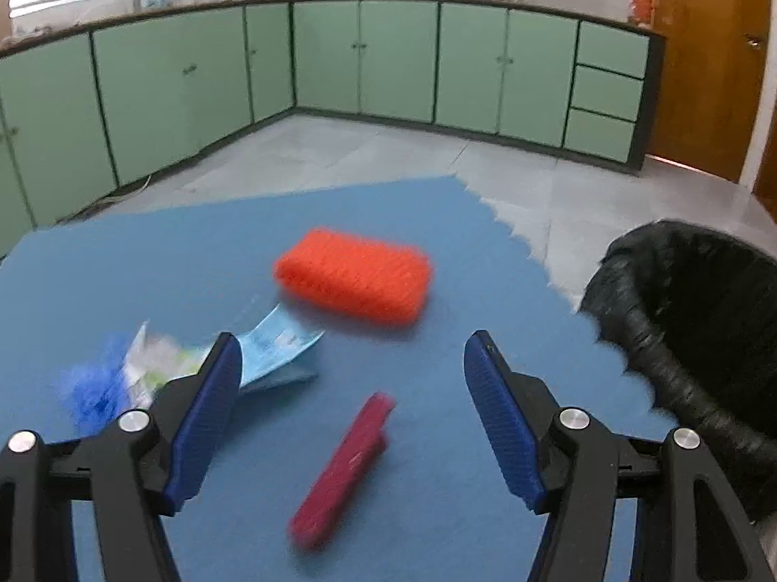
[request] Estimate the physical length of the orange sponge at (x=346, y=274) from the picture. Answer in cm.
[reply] approx. 10.9cm
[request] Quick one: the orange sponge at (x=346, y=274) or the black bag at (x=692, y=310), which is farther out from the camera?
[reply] the black bag
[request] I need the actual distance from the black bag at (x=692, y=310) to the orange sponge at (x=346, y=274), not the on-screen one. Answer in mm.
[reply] approx. 441mm
